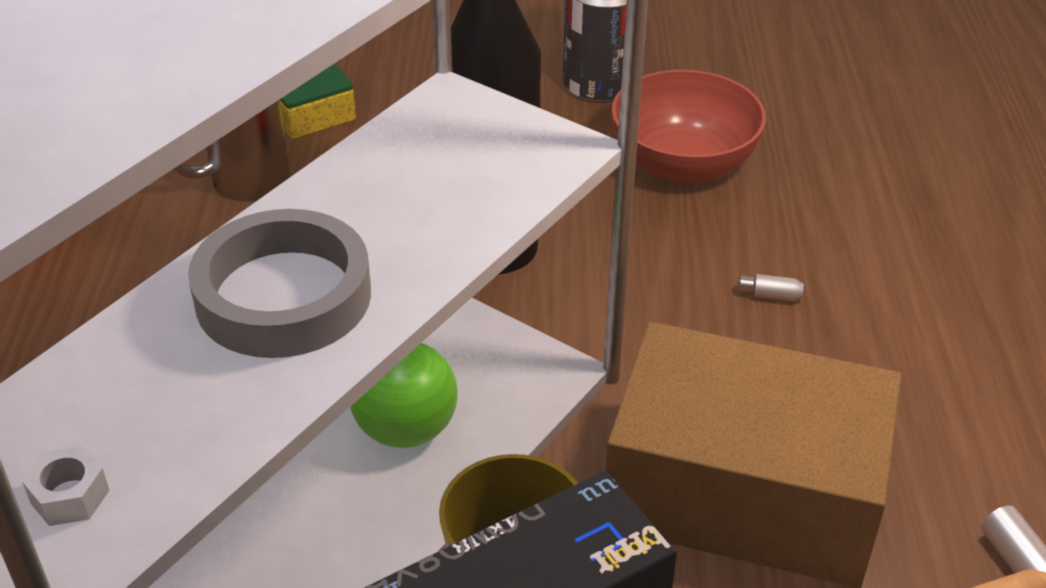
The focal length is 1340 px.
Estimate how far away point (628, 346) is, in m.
1.032
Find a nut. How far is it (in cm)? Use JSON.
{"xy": [60, 473], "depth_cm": 64.6}
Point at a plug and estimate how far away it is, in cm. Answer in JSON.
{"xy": [771, 287], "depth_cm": 106.0}
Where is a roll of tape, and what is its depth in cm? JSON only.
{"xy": [288, 324], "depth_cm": 70.1}
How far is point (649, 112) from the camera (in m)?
1.227
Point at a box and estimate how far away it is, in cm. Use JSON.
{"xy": [757, 451], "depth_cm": 84.0}
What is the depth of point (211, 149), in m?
1.139
